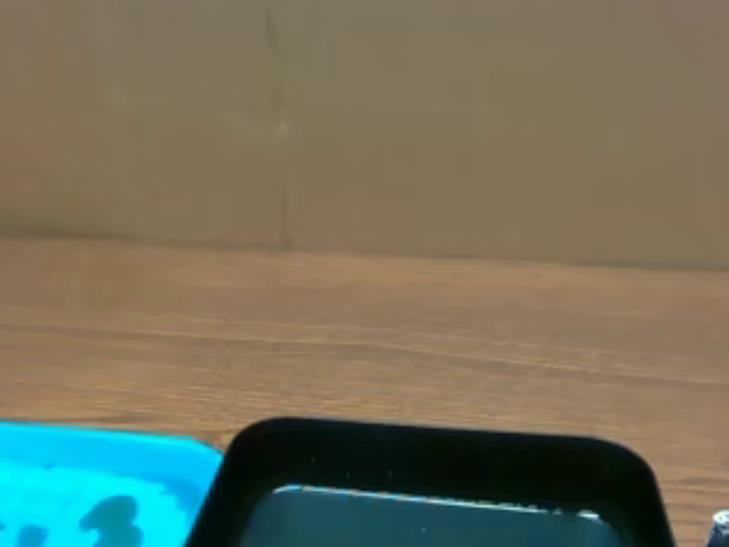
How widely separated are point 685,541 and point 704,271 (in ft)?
0.995

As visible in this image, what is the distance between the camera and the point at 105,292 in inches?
23.11

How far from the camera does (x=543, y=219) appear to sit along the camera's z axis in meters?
0.596

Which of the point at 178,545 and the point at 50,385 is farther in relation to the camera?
the point at 50,385

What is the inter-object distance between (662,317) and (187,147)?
15.32 inches

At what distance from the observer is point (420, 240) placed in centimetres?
62.4

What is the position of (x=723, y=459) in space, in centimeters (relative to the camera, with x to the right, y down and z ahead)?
(18.4, 9.6, 39.3)

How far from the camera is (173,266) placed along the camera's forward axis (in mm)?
626

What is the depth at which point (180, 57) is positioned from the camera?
586mm

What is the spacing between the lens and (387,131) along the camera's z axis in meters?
0.585

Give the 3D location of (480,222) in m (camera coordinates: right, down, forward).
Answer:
(0.092, -0.041, 0.607)

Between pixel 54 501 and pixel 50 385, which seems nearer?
pixel 54 501

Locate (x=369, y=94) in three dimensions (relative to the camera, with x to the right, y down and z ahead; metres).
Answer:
(0.003, -0.136, 0.573)

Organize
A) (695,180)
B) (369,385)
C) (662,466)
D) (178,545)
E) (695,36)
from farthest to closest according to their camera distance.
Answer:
(695,180), (695,36), (369,385), (662,466), (178,545)

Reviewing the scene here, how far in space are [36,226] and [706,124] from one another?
572 mm

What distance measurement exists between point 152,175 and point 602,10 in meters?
0.377

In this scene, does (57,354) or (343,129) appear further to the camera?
(343,129)

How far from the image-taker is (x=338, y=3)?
545 millimetres

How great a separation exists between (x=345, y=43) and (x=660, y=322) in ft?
0.981

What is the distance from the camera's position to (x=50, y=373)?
481 mm

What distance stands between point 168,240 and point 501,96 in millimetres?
314

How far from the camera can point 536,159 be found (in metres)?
0.574

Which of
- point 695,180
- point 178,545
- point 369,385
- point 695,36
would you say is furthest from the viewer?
point 695,180
